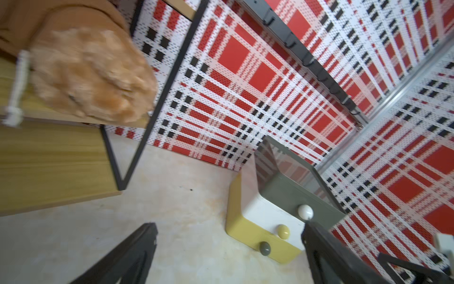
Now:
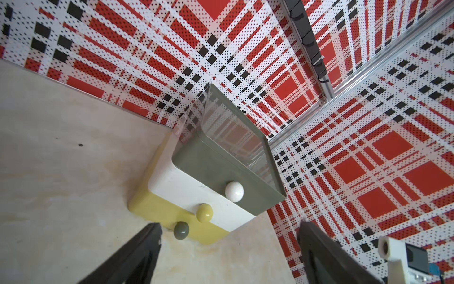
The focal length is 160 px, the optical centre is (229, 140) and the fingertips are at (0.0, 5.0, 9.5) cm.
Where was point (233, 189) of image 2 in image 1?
[304, 210]
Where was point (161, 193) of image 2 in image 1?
[251, 217]
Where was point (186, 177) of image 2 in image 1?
[269, 204]
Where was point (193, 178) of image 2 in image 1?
[273, 204]
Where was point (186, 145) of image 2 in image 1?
[269, 181]
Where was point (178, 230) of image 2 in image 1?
[263, 248]
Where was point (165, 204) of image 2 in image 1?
[253, 227]
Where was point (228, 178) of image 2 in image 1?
[298, 202]
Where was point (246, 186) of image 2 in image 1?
[313, 207]
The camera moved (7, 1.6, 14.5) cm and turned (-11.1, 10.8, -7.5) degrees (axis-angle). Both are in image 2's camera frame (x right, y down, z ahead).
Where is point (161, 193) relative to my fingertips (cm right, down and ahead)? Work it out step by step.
Match in image 1: (251, 217)
Lens distortion: small
Corrected for the turn = (251, 217) rotated by (11.1, -10.8, 7.5) degrees = (213, 182)
Shift in x = 213 - 161 = 52 px
Pixels from centre = 213 - 229 = -16 px
Depth = (focal length · move right - pixels from centre · move ahead) / shift = (160 · 7 - (-16) · 14.5) / 52 = (1120 - (-232)) / 52 = 1352 / 52 = 26.0 cm
Right of the camera ≈ -11.1 cm
Down from the camera ≈ 8.0 cm
Offset = (right, down, depth) - fingertips = (-11.1, 8.0, 26.0) - (0.0, 5.0, 9.5) = (-11.1, 3.0, 16.5) cm
Between the fingers? no
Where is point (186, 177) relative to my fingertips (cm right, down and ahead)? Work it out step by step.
Match in image 1: (269, 204)
Lens distortion: small
Corrected for the turn = (269, 204) rotated by (11.1, -10.8, 7.5) degrees = (231, 172)
Shift in x = 231 - 186 = 45 px
Pixels from centre = 231 - 229 = 2 px
Depth = (focal length · move right - pixels from centre · move ahead) / shift = (160 · 7 - 2 · 14.5) / 45 = (1120 - 29) / 45 = 1091 / 45 = 24.2 cm
Right of the camera ≈ -6.5 cm
Down from the camera ≈ 5.2 cm
Offset = (right, down, depth) - fingertips = (-6.5, 5.2, 24.2) - (0.0, 5.0, 9.5) = (-6.5, 0.2, 14.7) cm
Between the fingers? no
